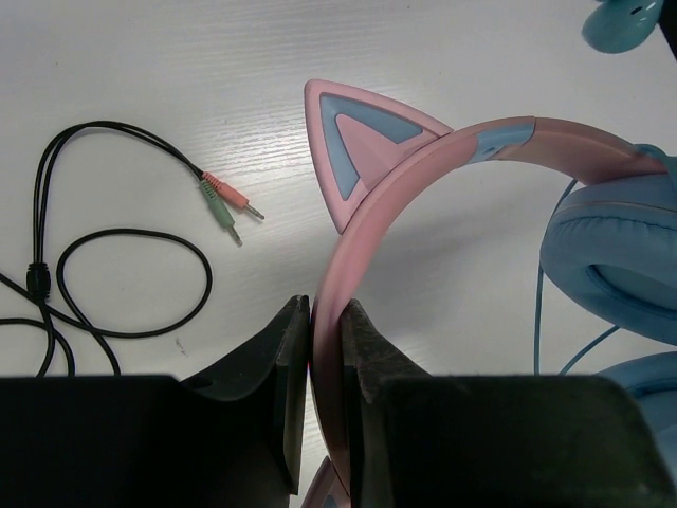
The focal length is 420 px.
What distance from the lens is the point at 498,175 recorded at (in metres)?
0.33

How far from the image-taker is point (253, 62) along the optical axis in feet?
0.90

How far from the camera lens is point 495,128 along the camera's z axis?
0.468 ft

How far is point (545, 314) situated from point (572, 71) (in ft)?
0.69

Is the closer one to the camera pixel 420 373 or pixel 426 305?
pixel 420 373

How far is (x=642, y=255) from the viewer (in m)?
0.14

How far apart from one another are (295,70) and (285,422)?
260mm

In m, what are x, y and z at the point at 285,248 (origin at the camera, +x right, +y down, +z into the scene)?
(-0.038, -0.008, 0.278)

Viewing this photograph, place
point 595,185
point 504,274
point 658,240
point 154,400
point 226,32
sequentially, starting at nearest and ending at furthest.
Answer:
point 154,400
point 658,240
point 595,185
point 226,32
point 504,274

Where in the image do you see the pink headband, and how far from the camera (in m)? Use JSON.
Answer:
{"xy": [423, 169], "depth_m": 0.137}

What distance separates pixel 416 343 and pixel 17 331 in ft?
0.82

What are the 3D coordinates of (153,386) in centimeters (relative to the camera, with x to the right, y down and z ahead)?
(-1.6, 1.1, 3.5)

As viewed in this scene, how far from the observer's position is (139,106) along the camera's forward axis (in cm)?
25.5

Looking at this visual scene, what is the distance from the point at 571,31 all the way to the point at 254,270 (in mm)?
336

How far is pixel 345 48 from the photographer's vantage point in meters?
0.29

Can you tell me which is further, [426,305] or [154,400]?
[426,305]

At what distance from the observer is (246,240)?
27.1 centimetres

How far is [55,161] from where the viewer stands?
0.792 ft
